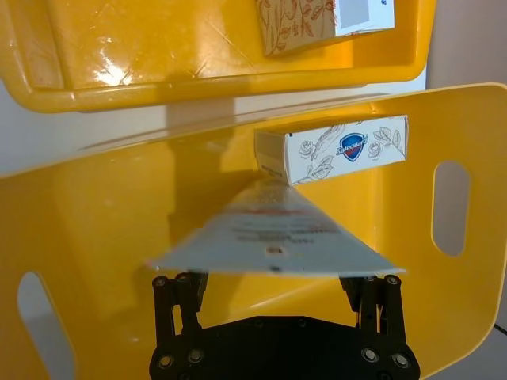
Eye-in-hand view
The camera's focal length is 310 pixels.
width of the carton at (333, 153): 3 centimeters
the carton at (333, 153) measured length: 11 centimeters
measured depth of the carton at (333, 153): 20 centimeters
